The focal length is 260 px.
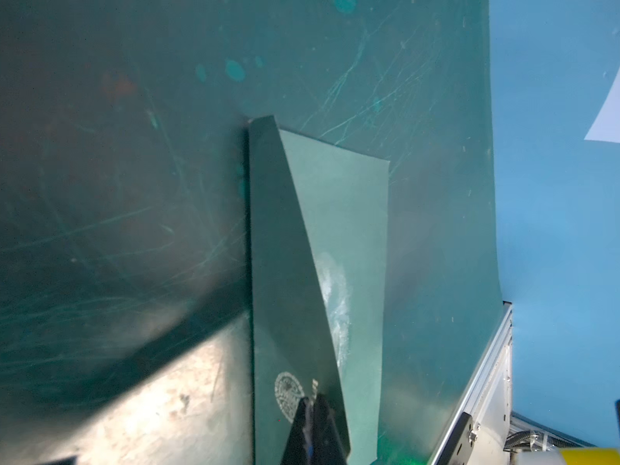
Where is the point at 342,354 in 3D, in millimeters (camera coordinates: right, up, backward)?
(22, -77, -171)

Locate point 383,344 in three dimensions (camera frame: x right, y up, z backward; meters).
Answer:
(0.059, -0.085, -0.204)

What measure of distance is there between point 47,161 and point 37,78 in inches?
0.84

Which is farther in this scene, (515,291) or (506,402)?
(506,402)

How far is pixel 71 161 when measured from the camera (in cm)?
8.3

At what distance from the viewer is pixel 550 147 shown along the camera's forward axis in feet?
0.982

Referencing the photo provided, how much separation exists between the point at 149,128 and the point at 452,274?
0.297m

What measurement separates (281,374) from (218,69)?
0.123m

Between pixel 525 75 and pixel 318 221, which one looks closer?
pixel 318 221

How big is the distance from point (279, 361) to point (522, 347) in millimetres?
571

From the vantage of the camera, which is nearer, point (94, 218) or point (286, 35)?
point (94, 218)

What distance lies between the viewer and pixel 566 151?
29.3 centimetres

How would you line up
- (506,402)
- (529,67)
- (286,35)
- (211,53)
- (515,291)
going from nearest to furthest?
(211,53) → (286,35) → (529,67) → (515,291) → (506,402)

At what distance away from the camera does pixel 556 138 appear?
0.293 metres

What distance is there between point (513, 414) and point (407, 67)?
0.741 meters

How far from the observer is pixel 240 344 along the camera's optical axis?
12.3 centimetres

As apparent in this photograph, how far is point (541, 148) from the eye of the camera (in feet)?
1.003

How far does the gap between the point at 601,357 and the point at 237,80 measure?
0.616 meters

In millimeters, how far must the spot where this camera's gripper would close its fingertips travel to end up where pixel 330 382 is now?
9

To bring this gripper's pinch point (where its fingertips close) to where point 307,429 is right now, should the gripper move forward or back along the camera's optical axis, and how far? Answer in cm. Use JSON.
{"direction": "back", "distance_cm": 2.0}

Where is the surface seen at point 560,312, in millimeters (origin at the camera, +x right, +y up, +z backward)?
(397, -119, -400)

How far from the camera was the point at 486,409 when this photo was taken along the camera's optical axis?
16.23 inches

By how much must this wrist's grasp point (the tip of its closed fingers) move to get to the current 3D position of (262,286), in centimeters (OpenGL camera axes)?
(-2.3, 3.3, -2.4)

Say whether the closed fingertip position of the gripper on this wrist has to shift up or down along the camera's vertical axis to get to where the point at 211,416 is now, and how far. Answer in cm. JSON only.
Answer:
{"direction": "down", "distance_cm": 2.4}

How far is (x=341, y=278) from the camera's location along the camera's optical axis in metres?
0.166

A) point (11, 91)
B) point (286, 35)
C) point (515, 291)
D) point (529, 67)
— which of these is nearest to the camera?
point (11, 91)

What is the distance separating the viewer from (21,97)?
7.6 cm
